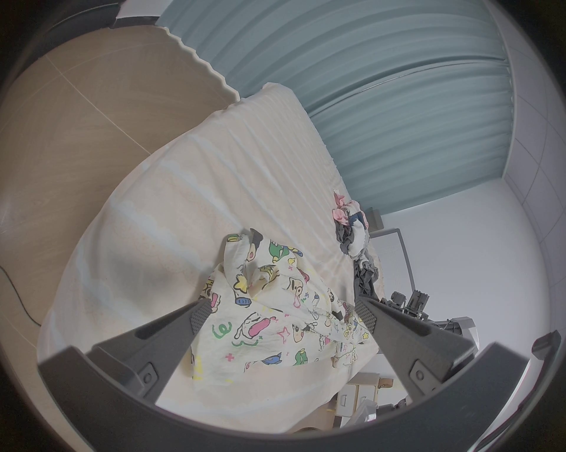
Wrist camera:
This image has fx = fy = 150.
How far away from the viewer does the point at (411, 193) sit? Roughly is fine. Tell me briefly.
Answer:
Relative to the camera, the point at (411, 193) sits at a depth of 1.61 metres.
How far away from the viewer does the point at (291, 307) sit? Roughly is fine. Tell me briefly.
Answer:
Relative to the camera, the point at (291, 307) sits at a depth of 0.18 metres.
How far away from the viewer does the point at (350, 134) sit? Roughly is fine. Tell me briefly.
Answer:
Relative to the camera, the point at (350, 134) sits at a depth of 1.22 metres.
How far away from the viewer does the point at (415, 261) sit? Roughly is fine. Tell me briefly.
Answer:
Relative to the camera, the point at (415, 261) sits at a depth of 1.43 metres.
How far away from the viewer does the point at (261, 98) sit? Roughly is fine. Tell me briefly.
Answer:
Relative to the camera, the point at (261, 98) sits at a depth of 0.45 metres.
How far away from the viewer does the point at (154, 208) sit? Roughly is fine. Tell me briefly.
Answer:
Relative to the camera, the point at (154, 208) sits at a depth of 0.13 metres.
